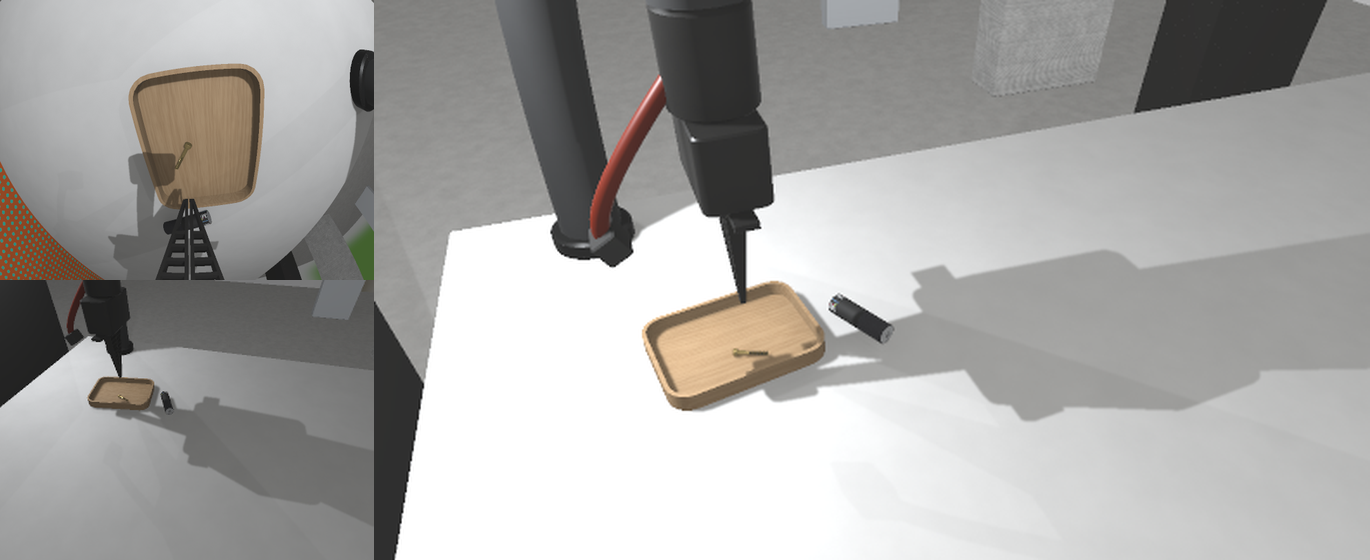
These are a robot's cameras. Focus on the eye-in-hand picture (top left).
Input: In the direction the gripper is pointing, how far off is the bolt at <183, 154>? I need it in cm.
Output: 5.8
